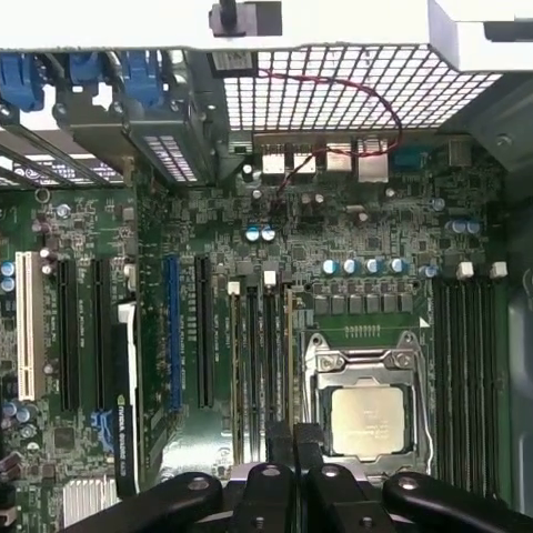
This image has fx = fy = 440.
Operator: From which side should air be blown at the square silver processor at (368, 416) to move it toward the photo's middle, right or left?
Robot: right
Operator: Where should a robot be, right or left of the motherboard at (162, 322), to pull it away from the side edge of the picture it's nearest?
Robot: right
